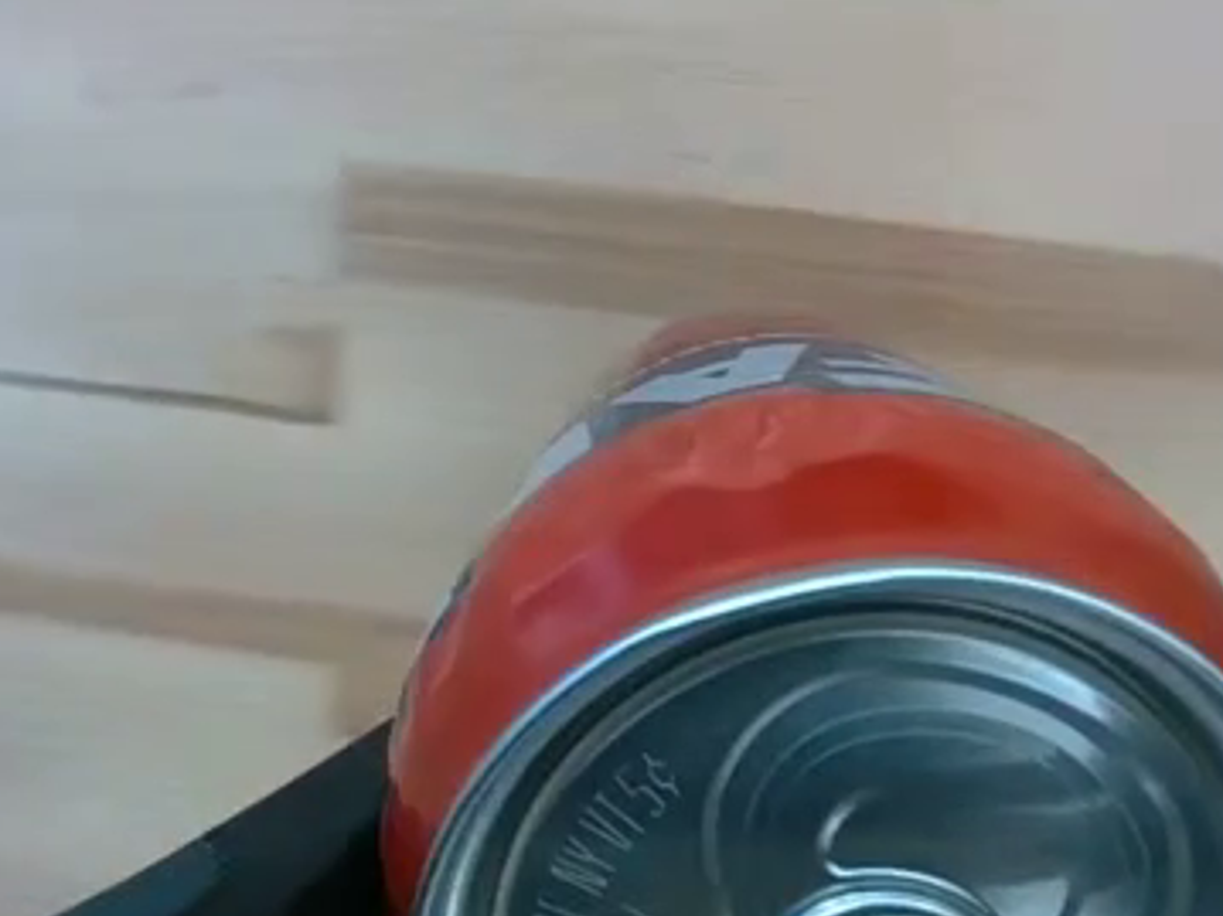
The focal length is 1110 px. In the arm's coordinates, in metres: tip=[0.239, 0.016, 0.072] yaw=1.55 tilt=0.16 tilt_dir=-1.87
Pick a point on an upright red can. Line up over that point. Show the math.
Upright red can: at (867, 897)
Going straight down, the gripper lands at: (821, 761)
Offset right in the picture ≈ 0.005 m
Offset up in the picture ≈ 0.012 m, ignoring height (the point only appears below the landing spot because of the viewpoint)
Picture right, in the arm's axes = (cos(yaw), sin(yaw)) = (cos(1.55), sin(1.55)) = (0.021, 1.000)
Picture up, in the arm's axes = (-sin(yaw), cos(yaw)) = (-1.000, 0.021)
Move = offset right × picture right + offset up × picture up = 0.005 × (0.021, 1.000) + 0.012 × (-1.000, 0.021) = (-0.012, 0.005) m
New position = tip + move = (0.239, 0.016) + (-0.012, 0.005) = (0.227, 0.021) m
Length of the move = √((-0.012)² + 0.005²) = 0.013 m
Lined up to begin with (within 0.02 m)? 0.013 < 0.02, so yes
